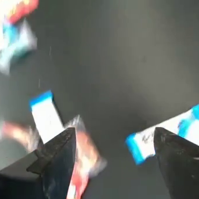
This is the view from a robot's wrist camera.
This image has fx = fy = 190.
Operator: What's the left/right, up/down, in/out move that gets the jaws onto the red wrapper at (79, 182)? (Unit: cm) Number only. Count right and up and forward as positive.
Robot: (-3.7, -12.7, 9.6)
